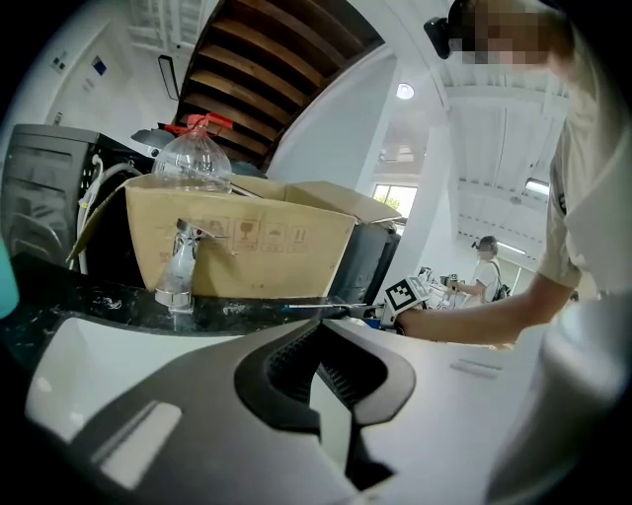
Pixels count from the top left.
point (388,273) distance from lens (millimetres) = 1329
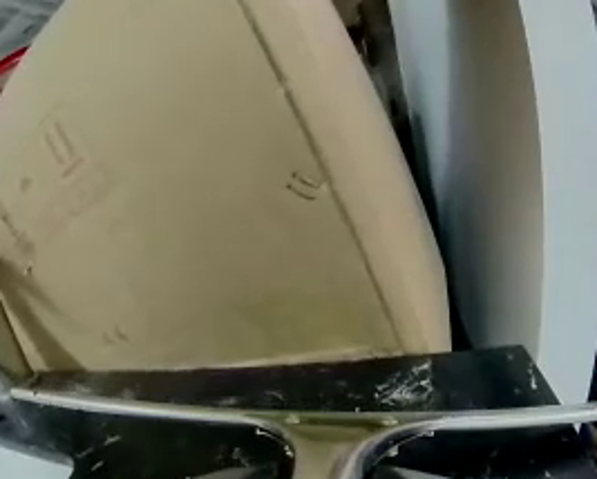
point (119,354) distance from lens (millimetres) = 284
